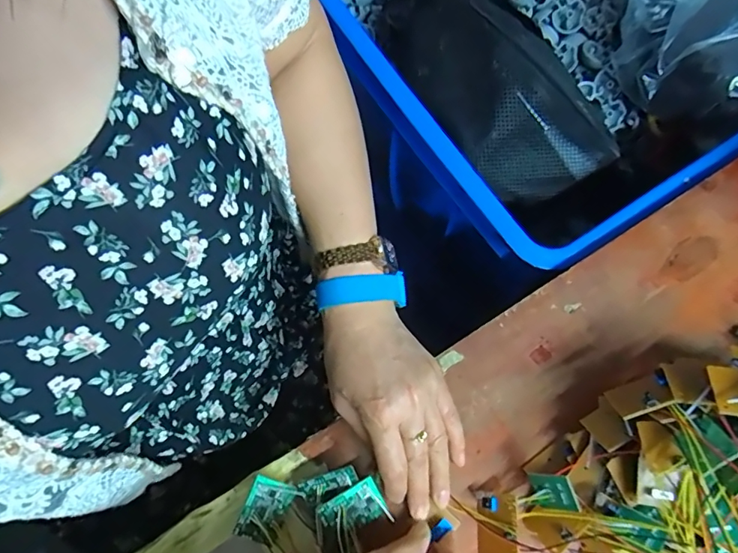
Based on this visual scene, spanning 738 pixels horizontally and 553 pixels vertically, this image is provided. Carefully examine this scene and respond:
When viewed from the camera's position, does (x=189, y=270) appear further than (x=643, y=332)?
No

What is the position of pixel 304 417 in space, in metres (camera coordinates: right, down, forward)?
(-0.060, 0.132, 0.444)

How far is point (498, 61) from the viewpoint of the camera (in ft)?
1.50

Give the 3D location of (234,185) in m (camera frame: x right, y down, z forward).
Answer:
(-0.069, -0.046, 0.247)

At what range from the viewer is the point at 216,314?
10.40 inches

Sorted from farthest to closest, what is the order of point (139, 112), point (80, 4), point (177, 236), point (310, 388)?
point (310, 388), point (177, 236), point (139, 112), point (80, 4)

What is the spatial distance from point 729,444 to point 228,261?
0.979 ft

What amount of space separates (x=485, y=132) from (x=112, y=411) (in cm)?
39.6

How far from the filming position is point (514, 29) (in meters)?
0.46

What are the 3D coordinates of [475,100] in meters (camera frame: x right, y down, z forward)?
(0.105, -0.172, 0.473)

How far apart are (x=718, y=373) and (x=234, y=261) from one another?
292mm

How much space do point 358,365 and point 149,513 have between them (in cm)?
28.5

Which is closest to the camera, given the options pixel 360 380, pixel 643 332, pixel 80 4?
pixel 80 4

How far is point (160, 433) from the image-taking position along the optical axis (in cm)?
34.9

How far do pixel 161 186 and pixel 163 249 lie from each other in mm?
29

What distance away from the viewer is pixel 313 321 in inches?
18.03

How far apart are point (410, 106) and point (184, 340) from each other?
1.025 feet

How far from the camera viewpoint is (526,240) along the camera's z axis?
0.41m

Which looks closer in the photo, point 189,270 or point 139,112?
point 139,112

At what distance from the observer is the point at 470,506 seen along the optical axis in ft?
1.11

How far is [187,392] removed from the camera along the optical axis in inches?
13.80

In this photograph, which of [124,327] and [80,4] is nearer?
[80,4]

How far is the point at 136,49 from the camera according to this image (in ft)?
0.65
